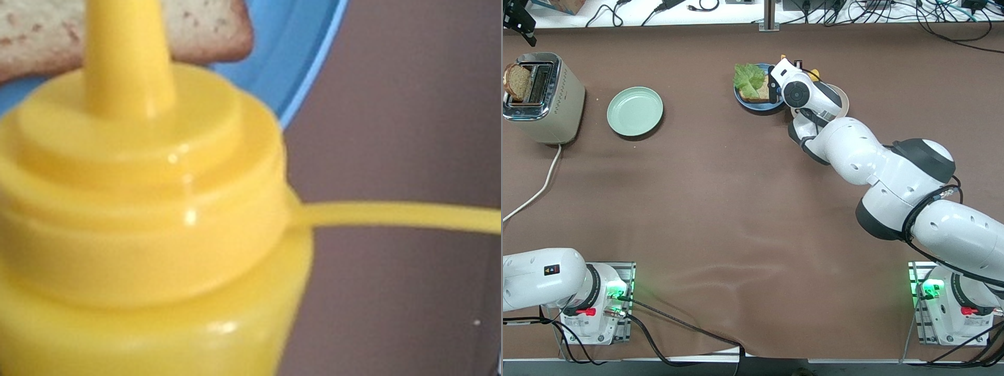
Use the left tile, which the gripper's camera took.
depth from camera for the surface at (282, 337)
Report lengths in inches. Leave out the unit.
3

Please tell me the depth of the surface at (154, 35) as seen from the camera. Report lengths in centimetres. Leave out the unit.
7

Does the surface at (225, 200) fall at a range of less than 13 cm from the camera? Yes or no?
yes

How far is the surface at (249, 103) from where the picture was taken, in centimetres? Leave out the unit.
8

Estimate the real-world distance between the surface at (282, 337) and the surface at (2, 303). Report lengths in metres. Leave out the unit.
0.03

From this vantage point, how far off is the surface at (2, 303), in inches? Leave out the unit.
3

